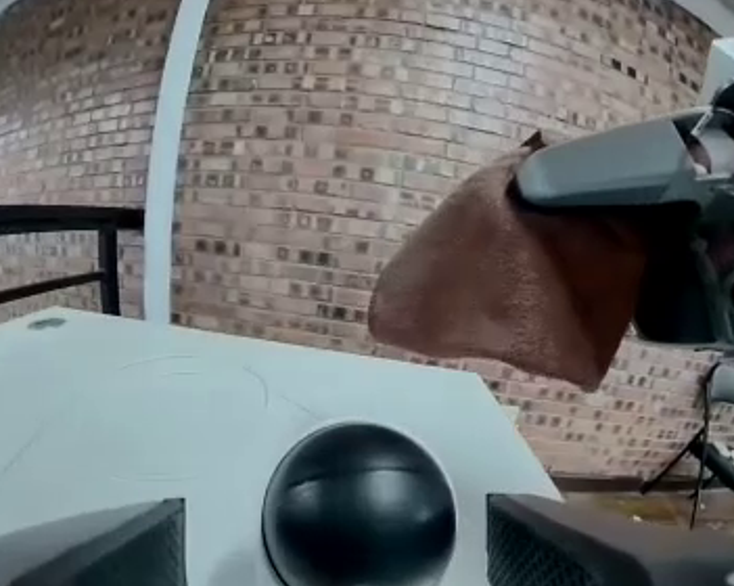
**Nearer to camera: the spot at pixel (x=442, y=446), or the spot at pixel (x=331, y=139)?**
The nearer one is the spot at pixel (x=442, y=446).

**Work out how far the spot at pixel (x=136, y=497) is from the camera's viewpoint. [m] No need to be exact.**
I'd estimate 0.15 metres.

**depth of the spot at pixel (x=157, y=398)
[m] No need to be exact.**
Around 0.27 metres.

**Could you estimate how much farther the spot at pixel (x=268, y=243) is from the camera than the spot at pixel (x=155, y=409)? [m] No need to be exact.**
The gap is 0.85 metres.

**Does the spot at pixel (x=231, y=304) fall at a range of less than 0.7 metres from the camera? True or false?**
false

